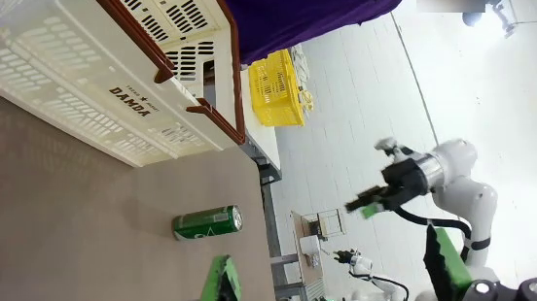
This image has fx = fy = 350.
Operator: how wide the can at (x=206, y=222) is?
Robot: Something like 4.9 centimetres.
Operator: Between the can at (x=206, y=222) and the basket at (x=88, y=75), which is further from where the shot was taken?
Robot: The can is further away.
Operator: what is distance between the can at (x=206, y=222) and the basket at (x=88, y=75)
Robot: ~38.8 centimetres
